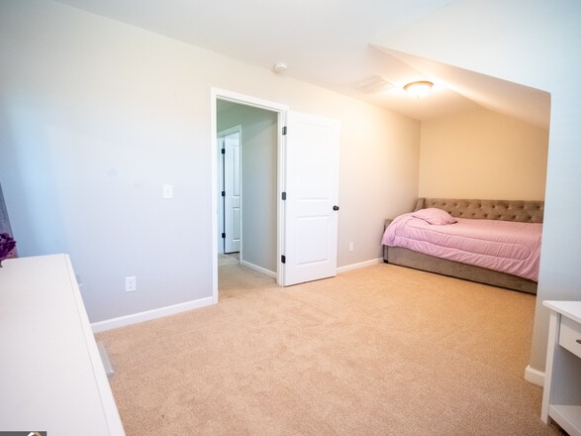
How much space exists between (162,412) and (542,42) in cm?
276

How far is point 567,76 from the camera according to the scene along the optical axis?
139 cm

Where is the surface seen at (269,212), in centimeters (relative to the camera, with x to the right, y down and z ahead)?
(-27, -7, 359)

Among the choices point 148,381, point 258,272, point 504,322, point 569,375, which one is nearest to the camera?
point 569,375

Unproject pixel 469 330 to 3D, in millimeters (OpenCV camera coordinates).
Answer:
(1433, 898, 2185)

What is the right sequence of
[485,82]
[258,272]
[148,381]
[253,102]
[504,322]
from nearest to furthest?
[148,381] → [485,82] → [504,322] → [253,102] → [258,272]

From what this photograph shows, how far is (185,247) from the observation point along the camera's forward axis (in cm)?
252

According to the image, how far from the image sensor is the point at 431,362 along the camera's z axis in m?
1.77

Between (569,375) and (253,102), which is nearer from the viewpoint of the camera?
(569,375)

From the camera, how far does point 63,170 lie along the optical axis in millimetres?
1963

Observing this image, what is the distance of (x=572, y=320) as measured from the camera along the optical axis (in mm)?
1182

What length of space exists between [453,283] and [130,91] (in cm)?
389

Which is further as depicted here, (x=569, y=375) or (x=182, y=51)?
(x=182, y=51)

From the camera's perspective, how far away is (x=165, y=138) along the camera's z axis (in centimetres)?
235

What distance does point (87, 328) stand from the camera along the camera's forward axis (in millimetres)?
709

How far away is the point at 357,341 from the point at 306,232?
1.52 m

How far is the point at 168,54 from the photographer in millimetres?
2320

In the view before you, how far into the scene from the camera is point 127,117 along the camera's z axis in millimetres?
2170

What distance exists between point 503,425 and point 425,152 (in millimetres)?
4491

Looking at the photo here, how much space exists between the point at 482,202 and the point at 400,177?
1.28 m

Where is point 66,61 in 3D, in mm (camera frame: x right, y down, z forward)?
(-1565, -1091, 1936)

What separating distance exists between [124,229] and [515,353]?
3010mm

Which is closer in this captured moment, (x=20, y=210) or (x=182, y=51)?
(x=20, y=210)
